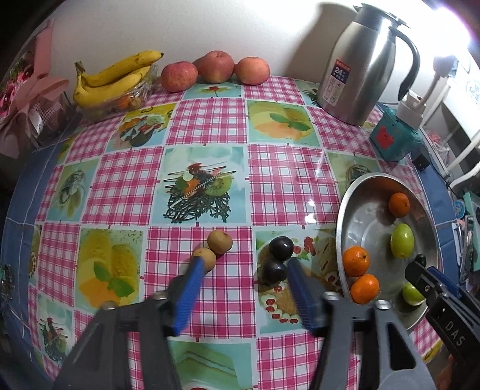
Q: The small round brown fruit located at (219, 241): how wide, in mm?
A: A gripper closing on the small round brown fruit located at (219, 241) needs an opening of about 25 mm.
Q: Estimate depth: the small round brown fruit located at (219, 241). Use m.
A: The camera sees the small round brown fruit located at (219, 241) at a depth of 0.175 m.
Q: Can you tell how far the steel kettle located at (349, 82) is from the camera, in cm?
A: The steel kettle located at (349, 82) has a depth from the camera of 22.6 cm.
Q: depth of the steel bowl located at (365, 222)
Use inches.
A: Relative to the camera, the steel bowl located at (365, 222) sits at a depth of 8.5 in.
